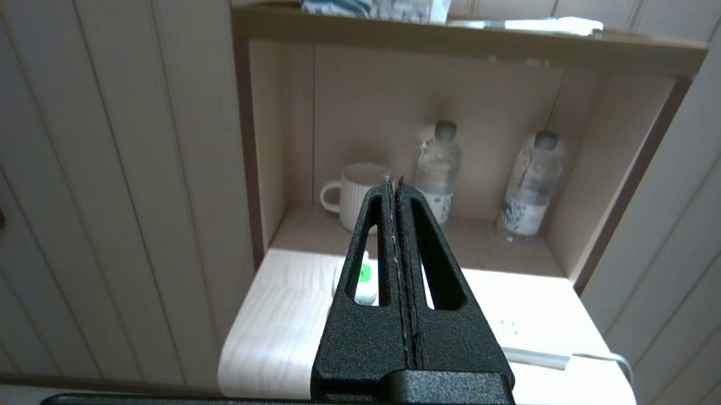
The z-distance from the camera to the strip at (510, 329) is 17 inches.
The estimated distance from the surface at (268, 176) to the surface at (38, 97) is 20 inches.
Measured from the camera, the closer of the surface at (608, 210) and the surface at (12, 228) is the surface at (608, 210).
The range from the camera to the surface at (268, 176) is 21 inches.
